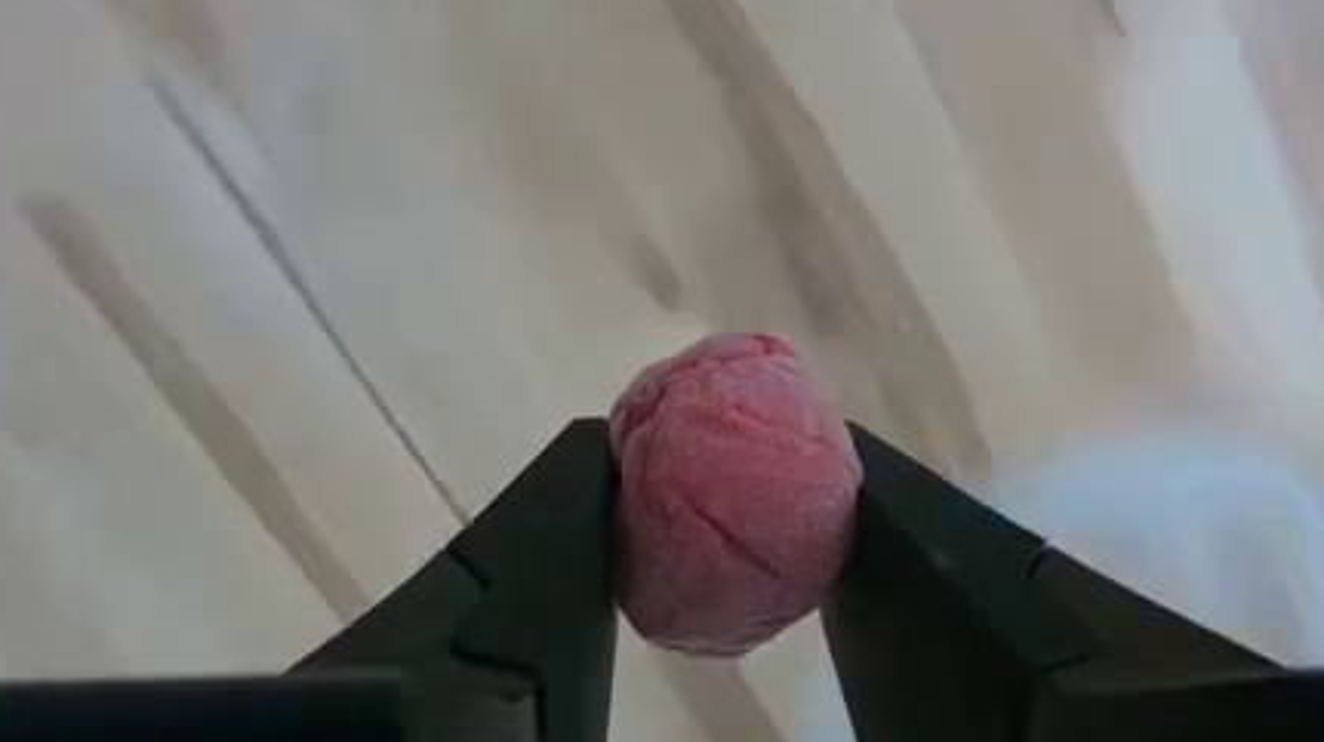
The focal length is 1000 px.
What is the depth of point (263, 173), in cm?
25.2
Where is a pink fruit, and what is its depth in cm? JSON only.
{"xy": [734, 491], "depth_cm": 8.7}
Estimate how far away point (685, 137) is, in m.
0.270
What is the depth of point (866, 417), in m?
0.301
